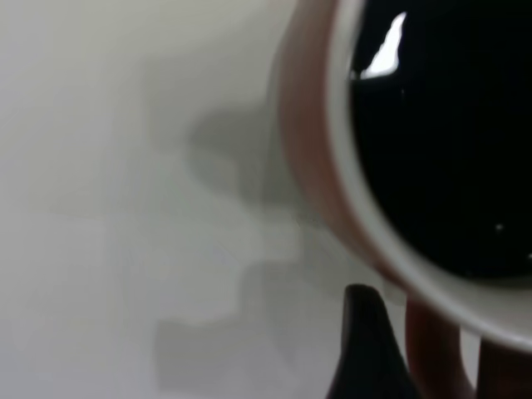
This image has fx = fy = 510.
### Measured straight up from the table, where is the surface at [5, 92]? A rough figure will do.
Approximately 0 centimetres

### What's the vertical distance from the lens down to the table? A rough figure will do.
Approximately 16 centimetres

